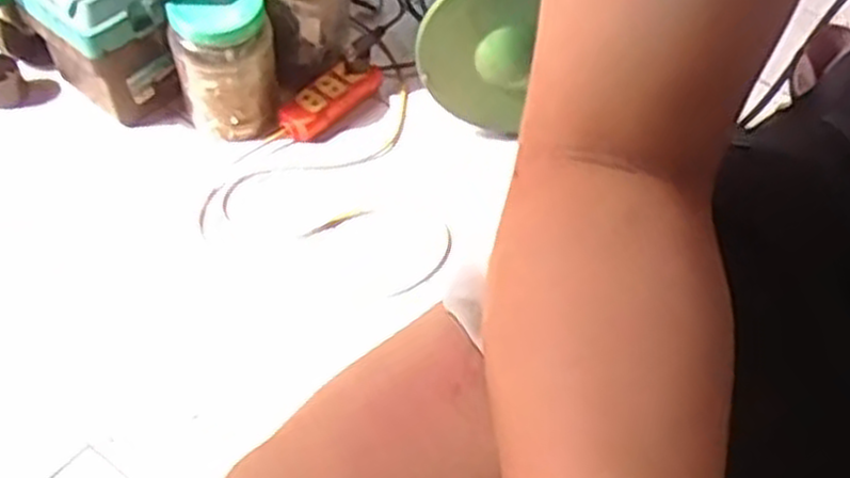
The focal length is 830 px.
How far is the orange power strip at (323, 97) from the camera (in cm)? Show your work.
Edge pixels: (285, 135), (375, 66)
Actual size ≈ 15.5 cm
Apparent size = √((375 − 285)² + (135 − 66)²) = 113 px
Distance = focal length × actual size / apparent size = 830 × 15.5 / 113 = 113.8 cm
